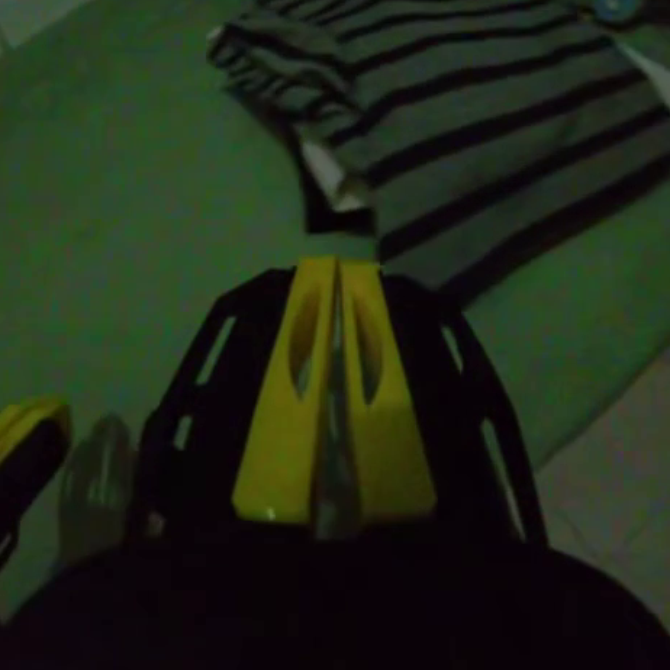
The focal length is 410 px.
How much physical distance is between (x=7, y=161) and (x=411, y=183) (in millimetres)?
671

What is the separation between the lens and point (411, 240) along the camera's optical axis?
286mm

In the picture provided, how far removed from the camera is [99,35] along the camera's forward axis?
735 mm

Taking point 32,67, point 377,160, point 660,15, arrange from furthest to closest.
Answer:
point 32,67, point 660,15, point 377,160

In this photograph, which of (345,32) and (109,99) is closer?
(345,32)

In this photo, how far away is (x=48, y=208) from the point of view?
0.42 metres

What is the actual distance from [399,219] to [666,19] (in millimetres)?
755

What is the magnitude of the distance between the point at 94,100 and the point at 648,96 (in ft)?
2.59

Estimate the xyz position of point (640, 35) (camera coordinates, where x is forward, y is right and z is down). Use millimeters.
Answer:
(427, 498, -463)

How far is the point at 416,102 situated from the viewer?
277 mm

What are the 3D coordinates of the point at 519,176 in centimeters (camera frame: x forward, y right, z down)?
(30.2, 15.5, -12.9)

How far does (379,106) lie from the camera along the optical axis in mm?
278

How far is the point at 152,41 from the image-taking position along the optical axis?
2.028 feet

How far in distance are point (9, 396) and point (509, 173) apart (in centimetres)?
47.6

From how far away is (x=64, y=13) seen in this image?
3.346ft

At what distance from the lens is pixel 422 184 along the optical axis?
27.8cm

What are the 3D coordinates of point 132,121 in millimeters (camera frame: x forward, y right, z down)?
(473, -283, -284)

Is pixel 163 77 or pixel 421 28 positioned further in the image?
pixel 163 77

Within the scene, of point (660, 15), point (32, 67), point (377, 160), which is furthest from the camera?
point (32, 67)

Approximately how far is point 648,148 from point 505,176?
189mm

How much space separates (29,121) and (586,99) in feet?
2.89

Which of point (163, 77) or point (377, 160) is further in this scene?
point (163, 77)

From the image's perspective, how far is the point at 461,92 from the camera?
28.2 centimetres
